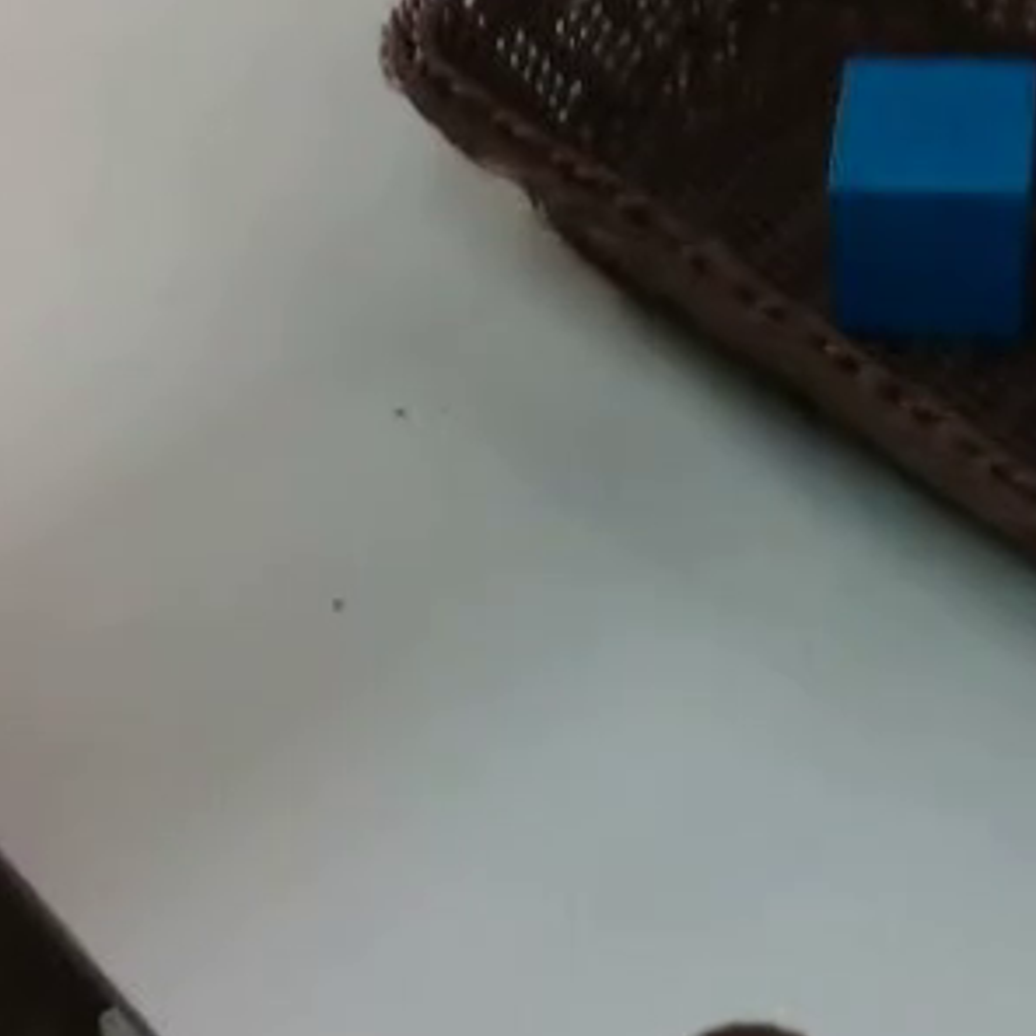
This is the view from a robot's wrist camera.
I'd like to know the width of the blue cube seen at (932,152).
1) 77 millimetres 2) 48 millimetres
2
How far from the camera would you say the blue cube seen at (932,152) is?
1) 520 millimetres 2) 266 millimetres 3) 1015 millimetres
1
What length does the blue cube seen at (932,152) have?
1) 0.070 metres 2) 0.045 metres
1
